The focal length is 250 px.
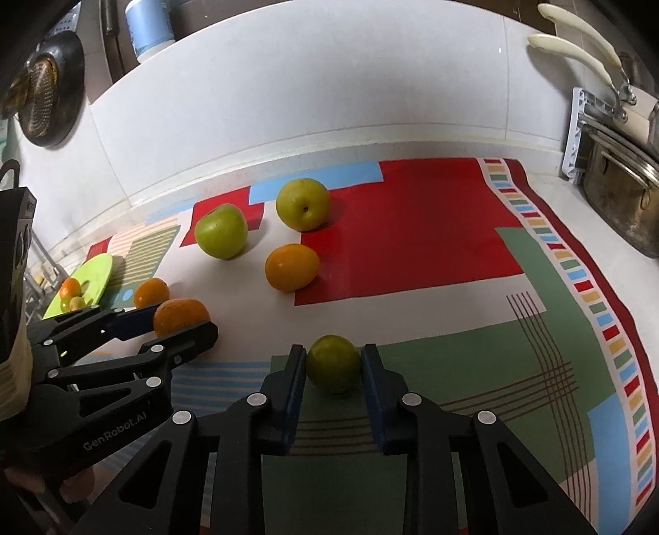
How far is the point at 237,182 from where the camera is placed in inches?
11.53

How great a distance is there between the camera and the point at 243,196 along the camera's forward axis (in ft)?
0.929

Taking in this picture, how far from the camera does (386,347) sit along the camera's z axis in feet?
0.459

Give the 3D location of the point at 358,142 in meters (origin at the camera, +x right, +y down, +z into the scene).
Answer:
(0.031, -0.170, 0.271)

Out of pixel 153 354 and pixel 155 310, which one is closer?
pixel 153 354

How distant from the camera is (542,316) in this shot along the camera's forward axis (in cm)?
12.9

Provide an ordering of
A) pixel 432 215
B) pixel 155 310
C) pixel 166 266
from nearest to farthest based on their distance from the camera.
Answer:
pixel 155 310 → pixel 432 215 → pixel 166 266

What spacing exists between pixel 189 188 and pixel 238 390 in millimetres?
289

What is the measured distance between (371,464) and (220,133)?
14.06 inches

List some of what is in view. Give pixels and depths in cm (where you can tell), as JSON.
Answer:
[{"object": "small green fruit", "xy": [333, 362], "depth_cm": 11.0}, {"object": "pan", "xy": [45, 90]}, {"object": "bottle", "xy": [148, 24]}]

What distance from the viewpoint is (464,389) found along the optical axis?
113mm

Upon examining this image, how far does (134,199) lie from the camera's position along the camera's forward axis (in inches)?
11.93

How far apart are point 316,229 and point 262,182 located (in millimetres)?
123

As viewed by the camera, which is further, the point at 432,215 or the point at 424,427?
the point at 432,215

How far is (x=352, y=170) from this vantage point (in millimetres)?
274

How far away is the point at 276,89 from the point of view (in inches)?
8.87

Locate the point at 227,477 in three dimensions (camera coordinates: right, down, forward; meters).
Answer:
(-0.024, 0.044, 0.041)

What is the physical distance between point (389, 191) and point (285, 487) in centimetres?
25.8
